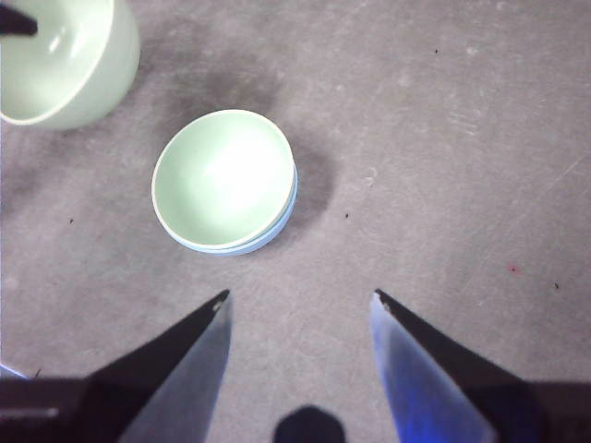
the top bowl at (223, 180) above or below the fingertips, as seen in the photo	above
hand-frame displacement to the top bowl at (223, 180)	left: 0.08 metres; down: 0.05 metres; forward: 0.31 metres
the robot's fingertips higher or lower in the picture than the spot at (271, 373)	higher
